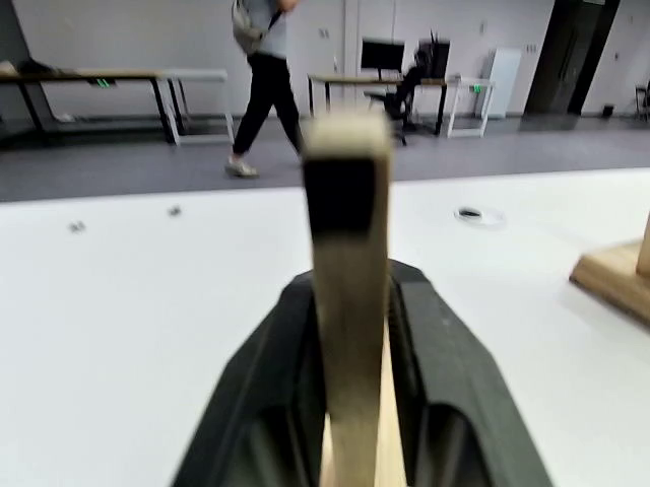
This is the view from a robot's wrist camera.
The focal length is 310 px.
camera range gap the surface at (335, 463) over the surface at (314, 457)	2.8 centimetres
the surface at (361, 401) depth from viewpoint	7.7 centimetres
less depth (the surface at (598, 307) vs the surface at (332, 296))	the surface at (332, 296)
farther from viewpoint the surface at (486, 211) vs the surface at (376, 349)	the surface at (486, 211)
